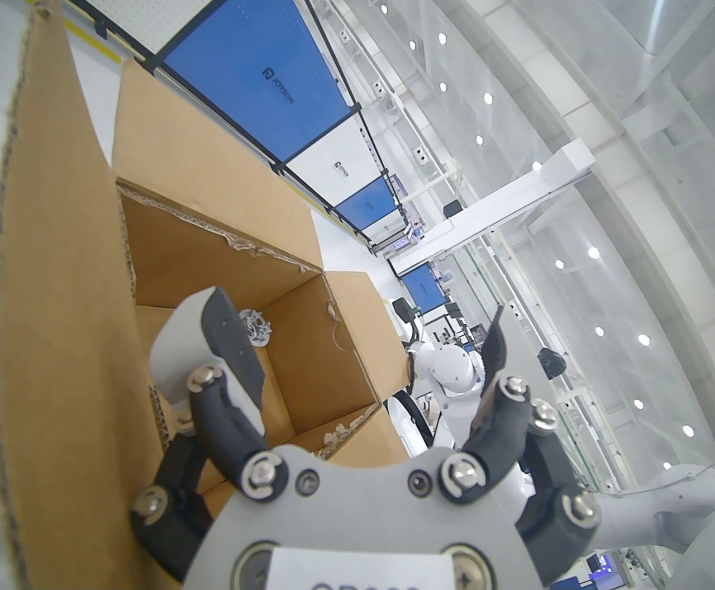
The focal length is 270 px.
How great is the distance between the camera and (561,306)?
6189 millimetres

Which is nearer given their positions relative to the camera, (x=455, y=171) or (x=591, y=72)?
(x=591, y=72)

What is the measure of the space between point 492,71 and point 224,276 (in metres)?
6.783

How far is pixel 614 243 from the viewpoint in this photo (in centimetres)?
454.1

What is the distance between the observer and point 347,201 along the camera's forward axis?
4.396 m

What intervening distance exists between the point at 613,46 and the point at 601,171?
1.789 metres

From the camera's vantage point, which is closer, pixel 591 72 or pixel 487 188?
pixel 591 72

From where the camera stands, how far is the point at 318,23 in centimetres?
194.4

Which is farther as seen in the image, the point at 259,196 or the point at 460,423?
the point at 460,423

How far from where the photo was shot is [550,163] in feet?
13.995

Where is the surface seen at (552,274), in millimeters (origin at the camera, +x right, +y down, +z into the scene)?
(4408, -500, 6163)

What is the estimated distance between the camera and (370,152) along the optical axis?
140.85 inches

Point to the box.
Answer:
(73, 313)

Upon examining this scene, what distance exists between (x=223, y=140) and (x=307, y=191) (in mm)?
3850

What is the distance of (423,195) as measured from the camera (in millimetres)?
6658

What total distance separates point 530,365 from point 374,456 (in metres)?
0.260

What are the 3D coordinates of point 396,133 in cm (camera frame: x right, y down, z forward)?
(78.6, -394.6, 640.4)

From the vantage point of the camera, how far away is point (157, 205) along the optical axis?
19.7 centimetres
